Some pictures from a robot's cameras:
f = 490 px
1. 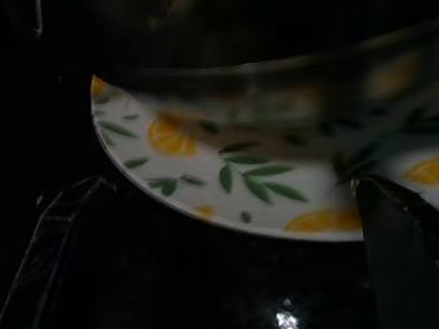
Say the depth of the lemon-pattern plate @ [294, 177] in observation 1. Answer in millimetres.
148
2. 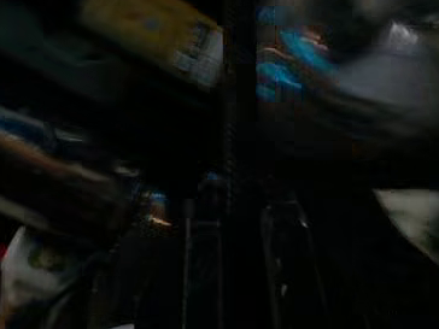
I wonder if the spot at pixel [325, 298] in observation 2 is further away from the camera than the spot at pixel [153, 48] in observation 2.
no
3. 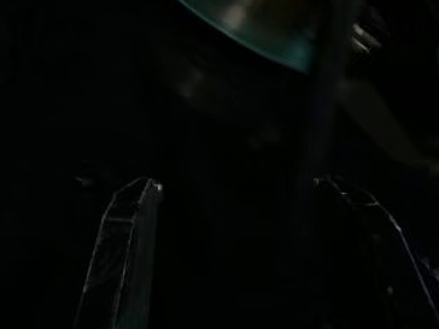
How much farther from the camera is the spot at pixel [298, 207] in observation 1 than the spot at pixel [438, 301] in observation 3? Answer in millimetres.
63
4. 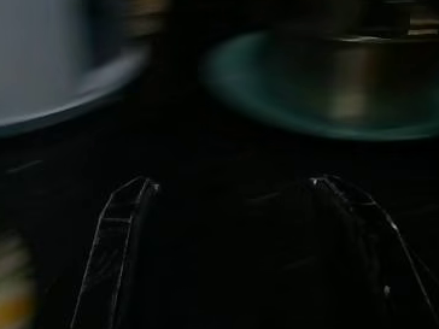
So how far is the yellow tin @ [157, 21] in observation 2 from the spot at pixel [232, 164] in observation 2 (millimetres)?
380
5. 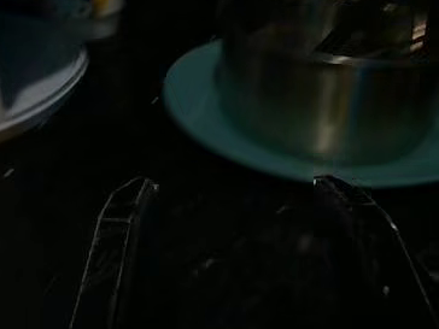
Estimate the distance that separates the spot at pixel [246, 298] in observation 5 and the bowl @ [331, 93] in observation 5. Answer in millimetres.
120
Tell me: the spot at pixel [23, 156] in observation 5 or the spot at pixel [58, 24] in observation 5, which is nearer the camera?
spot at pixel [23, 156] in observation 5
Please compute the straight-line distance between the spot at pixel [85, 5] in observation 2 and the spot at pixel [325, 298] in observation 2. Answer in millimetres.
419
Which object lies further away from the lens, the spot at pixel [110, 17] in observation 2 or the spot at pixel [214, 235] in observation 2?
spot at pixel [110, 17] in observation 2
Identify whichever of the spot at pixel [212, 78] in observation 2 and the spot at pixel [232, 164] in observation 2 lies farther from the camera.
spot at pixel [212, 78] in observation 2
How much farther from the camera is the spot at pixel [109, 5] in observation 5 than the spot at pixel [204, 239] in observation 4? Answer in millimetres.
200
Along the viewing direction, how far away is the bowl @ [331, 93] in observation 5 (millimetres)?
260
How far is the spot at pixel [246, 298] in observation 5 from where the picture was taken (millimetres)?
201
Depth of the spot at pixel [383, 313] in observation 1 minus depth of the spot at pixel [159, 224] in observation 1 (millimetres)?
-62
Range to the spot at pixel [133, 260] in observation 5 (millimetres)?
84
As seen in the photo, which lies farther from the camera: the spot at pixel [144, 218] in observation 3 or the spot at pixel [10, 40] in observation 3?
spot at pixel [10, 40] in observation 3
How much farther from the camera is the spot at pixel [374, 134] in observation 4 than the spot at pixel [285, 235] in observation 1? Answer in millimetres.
185
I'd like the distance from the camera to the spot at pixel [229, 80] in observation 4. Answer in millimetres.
383
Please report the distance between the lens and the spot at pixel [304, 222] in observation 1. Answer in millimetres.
131
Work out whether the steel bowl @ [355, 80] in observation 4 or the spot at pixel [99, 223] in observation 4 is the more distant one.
steel bowl @ [355, 80] in observation 4
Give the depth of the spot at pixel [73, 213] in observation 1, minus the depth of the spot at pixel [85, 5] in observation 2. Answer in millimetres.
-348
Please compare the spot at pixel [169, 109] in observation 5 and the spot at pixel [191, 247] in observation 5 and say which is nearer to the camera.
spot at pixel [191, 247] in observation 5
